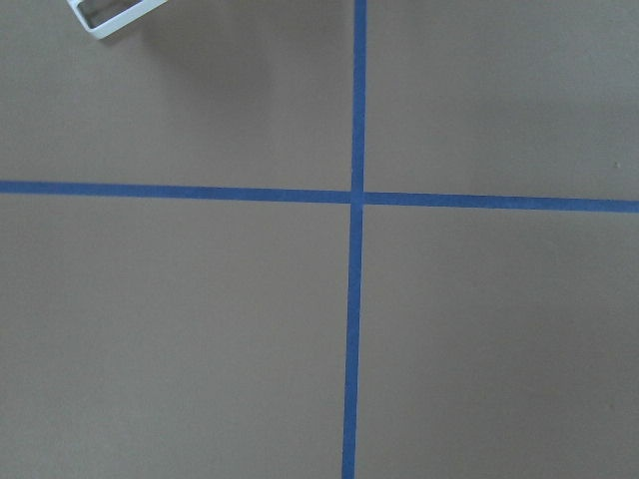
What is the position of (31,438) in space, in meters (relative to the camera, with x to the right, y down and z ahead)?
(-0.226, 0.154, 0.362)

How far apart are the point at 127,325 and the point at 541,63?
1.260 feet

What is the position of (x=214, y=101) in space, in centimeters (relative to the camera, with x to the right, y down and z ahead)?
(-8.2, -11.0, 36.1)

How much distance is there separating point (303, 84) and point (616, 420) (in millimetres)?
364

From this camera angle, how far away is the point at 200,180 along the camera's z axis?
362 mm

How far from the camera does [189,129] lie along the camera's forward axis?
0.361 metres

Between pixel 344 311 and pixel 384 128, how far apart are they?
0.147 meters

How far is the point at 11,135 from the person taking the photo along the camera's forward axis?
0.360 meters

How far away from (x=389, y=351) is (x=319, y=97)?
0.678 feet

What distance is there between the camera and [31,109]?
1.180 feet

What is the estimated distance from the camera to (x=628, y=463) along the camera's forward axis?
0.369 metres

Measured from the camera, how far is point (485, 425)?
1.202ft

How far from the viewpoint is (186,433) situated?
1.192 feet

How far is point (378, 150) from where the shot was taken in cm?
36.3

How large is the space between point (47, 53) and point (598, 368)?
19.63 inches

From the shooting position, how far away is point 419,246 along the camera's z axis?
0.364 m

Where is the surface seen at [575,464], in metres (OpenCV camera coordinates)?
(0.204, 0.177, 0.368)

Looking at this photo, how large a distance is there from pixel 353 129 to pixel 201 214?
0.447 feet
